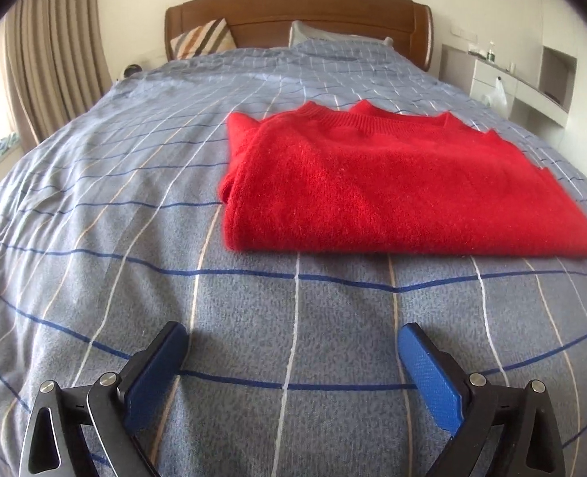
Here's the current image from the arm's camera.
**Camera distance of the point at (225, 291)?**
113 millimeters.

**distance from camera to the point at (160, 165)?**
213 millimeters.

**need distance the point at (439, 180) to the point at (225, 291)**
141 millimeters.

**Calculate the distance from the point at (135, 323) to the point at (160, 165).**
167 millimeters.

